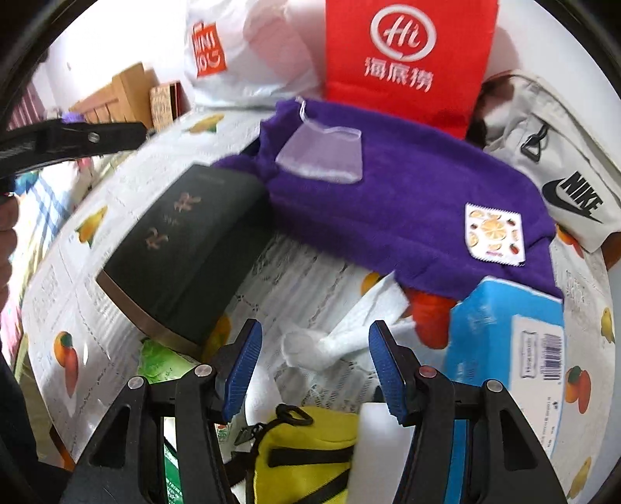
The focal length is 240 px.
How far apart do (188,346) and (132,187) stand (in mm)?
262

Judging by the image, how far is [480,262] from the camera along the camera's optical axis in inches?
7.01

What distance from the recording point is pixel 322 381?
0.144 m

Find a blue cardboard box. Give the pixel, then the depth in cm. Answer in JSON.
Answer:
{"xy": [505, 349], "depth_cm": 9.3}

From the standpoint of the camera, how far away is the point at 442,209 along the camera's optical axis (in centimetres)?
21.5

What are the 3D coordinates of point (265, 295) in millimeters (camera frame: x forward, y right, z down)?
(175, -38, 24)

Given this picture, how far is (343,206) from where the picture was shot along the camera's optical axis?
21.2 cm

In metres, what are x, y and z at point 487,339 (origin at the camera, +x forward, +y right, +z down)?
(0.100, 0.093, 0.041)

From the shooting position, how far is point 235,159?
0.662ft

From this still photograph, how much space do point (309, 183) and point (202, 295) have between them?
15.0 centimetres

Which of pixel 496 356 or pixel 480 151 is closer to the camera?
pixel 496 356

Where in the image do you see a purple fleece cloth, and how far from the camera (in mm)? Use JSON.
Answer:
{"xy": [408, 217], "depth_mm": 208}

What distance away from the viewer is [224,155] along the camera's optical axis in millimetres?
267

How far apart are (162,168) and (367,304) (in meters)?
0.313

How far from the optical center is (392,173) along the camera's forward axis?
241mm

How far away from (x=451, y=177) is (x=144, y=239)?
313 millimetres

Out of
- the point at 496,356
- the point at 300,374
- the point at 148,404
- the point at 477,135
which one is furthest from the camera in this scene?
the point at 477,135

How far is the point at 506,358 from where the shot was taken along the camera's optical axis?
0.090 m

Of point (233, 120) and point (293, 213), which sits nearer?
point (293, 213)
